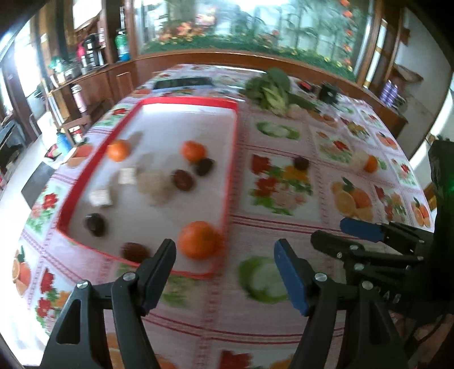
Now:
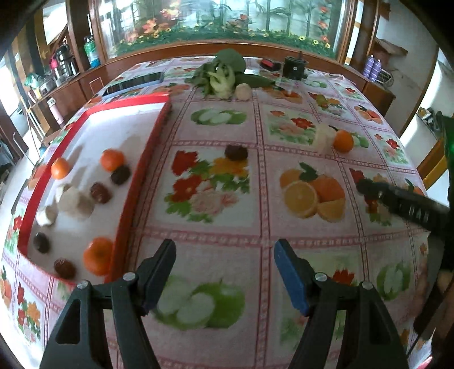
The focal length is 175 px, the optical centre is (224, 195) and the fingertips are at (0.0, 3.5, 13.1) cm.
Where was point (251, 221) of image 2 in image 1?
[316, 217]
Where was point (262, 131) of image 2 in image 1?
[314, 148]
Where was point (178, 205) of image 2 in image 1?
[261, 199]
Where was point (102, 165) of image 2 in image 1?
[183, 154]
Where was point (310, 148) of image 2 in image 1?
[348, 166]
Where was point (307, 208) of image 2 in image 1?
[349, 211]
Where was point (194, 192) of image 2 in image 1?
[272, 190]
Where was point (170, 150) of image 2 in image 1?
[244, 152]
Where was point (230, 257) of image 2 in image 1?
[307, 242]
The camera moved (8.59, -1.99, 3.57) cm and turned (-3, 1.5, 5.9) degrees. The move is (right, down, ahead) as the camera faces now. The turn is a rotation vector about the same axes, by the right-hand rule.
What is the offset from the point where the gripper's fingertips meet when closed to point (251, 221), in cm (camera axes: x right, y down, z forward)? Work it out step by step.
Same point in image 1: (316, 217)
Lens distortion: too large to triangulate
Estimated depth ≈ 16.2 cm
Right of the camera = (x - centre x) · depth / focal length = (251 - 224) · 16.2 / 175 = 2.5 cm
Down from the camera = (y - centre y) · depth / focal length = (221 - 195) · 16.2 / 175 = 2.4 cm
Offset = (right, down, depth) - fingertips = (2.5, 2.4, 16.2) - (0.0, 3.5, 13.1) = (2.5, -1.1, 3.1) cm
Between the fingers? no
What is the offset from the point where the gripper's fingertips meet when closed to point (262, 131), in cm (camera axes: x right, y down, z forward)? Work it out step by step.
Same point in image 1: (314, 148)
Lens distortion: too large to triangulate
Estimated depth ≈ 23.1 cm
Right of the camera ≈ 5.4 cm
Down from the camera ≈ -9.1 cm
Offset = (right, down, depth) - fingertips = (5.4, -9.1, 23.1) - (0.0, 3.5, 13.1) = (5.4, -12.6, 10.0) cm
Between the fingers? no
